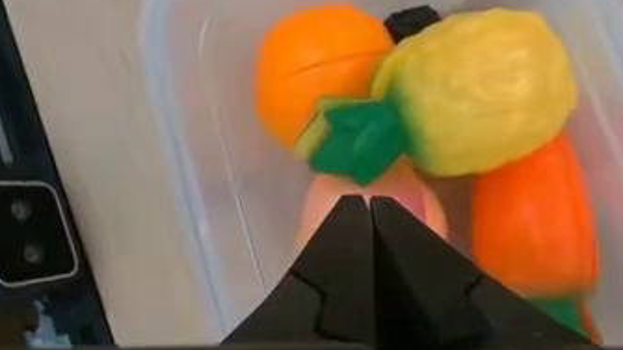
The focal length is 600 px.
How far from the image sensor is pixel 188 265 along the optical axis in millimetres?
261

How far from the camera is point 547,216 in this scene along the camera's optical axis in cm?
18.2

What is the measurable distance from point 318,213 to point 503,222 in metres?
0.058

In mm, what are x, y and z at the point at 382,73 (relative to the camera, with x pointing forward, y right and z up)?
(177, 21, 30)

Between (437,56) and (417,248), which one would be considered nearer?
(417,248)

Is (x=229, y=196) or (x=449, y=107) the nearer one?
(x=449, y=107)

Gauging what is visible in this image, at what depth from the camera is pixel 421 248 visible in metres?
0.083

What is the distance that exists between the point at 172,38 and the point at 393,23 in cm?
8.1

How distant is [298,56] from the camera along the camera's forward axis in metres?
0.195

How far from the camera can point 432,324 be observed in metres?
0.067

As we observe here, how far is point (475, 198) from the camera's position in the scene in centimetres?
19.8

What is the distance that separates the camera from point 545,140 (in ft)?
0.557

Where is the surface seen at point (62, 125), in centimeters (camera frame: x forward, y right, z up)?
(28.2, -11.7, 2.3)

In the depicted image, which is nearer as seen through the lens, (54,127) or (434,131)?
(434,131)

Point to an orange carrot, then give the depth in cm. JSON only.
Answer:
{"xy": [530, 216], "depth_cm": 18.3}

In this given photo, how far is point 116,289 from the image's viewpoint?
10.59 inches

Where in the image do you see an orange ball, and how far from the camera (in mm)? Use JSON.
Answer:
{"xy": [309, 67], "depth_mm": 193}

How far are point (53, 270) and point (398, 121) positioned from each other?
0.519 ft

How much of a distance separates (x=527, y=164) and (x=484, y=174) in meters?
0.014
